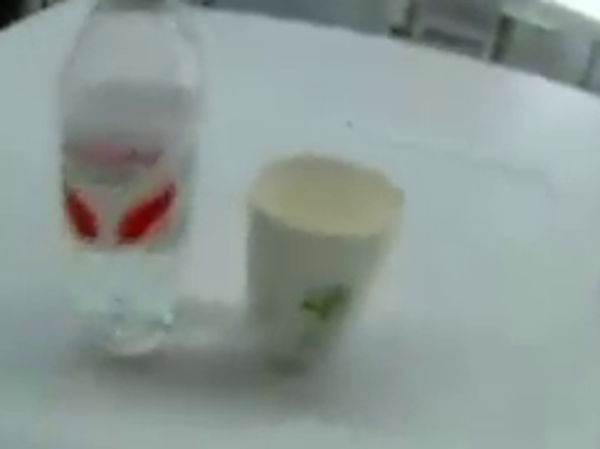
On a mirror-reversed display of this view, which side of the paper cup would the bottle at (134, 70) show up on, right or left?
Answer: Right
In a left-right mirrored copy of the photo, which side of the paper cup is the bottle at (134, 70) on, left or right?
Answer: Right
